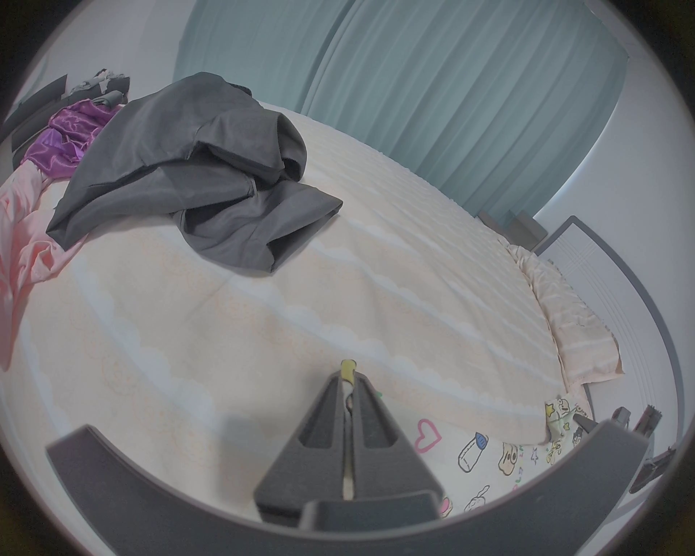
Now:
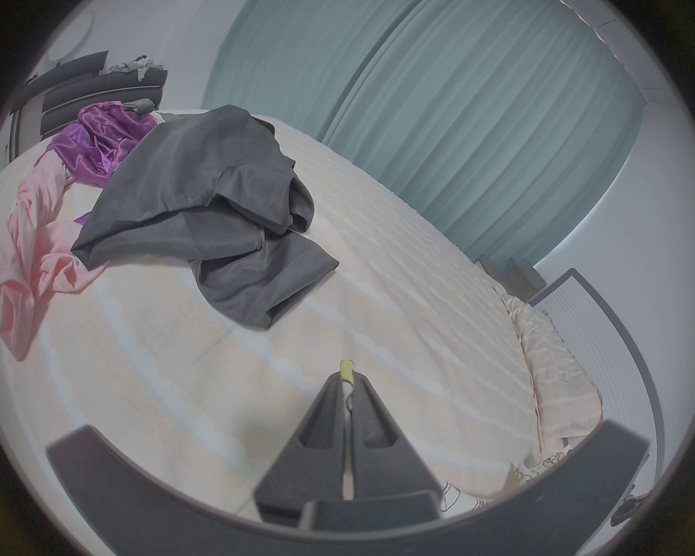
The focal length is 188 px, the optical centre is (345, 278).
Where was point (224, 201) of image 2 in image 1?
[207, 151]
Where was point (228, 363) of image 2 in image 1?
[227, 318]
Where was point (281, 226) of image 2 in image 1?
[273, 171]
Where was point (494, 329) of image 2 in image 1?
[506, 276]
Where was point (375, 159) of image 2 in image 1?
[358, 123]
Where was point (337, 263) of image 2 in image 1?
[340, 202]
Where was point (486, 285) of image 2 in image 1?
[489, 237]
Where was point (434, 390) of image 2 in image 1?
[466, 331]
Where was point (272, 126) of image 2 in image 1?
[247, 89]
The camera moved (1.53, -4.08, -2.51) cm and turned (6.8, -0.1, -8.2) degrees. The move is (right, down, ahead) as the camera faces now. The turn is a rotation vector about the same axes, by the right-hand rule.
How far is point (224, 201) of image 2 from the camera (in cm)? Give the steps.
Same point in image 1: (207, 151)
Lens distortion: too large to triangulate
Depth ~ 18.4 cm
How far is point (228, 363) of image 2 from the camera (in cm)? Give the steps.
Same point in image 1: (227, 318)
Lens distortion: too large to triangulate
Depth ~ 12.3 cm
